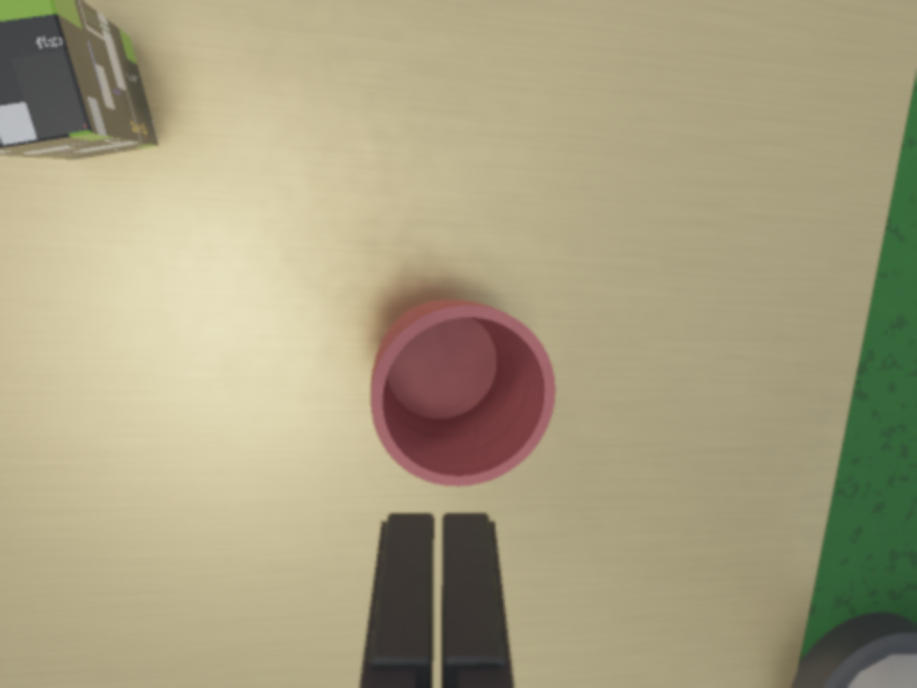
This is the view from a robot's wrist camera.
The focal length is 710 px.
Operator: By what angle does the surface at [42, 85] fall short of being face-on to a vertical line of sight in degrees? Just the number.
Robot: 0
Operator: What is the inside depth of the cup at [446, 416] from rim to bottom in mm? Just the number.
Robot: 46
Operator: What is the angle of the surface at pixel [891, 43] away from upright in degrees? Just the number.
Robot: 90
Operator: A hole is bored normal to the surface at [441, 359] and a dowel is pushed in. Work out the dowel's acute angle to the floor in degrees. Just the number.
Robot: 90
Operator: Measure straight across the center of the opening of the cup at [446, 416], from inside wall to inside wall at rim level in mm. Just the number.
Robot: 58
